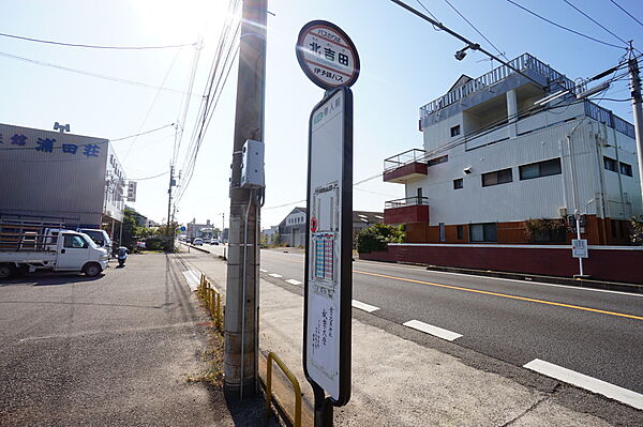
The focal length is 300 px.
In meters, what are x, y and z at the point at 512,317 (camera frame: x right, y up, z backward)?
(3.74, -2.03, -5.92)

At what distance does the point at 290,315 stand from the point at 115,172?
28.7 meters

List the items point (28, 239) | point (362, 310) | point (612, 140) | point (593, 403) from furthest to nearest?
point (612, 140)
point (28, 239)
point (362, 310)
point (593, 403)

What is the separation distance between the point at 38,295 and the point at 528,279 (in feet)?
53.9

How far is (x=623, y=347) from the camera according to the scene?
4.33 metres

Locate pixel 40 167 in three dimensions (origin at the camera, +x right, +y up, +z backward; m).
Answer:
(-19.74, 3.23, -21.25)

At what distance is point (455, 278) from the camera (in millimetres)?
11930

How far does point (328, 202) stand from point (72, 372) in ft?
13.3

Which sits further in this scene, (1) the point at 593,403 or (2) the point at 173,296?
(2) the point at 173,296

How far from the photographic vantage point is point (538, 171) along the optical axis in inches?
610

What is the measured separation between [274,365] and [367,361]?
1216 millimetres

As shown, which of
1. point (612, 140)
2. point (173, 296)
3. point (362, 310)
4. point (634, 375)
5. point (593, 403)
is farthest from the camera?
point (612, 140)

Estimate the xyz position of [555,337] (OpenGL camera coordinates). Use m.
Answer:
(3.67, -1.95, -4.74)

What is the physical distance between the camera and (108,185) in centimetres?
2475

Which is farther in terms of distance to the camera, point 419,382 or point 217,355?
point 217,355

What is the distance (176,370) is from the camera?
3701mm

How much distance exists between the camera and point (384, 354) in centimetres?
426

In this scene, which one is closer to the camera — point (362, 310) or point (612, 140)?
point (362, 310)

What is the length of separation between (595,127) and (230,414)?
60.4 feet

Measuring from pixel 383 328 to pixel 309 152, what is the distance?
14.6 ft

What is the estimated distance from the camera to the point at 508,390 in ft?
10.6

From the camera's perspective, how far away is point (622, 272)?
10.2 m

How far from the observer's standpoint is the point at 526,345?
4.47m
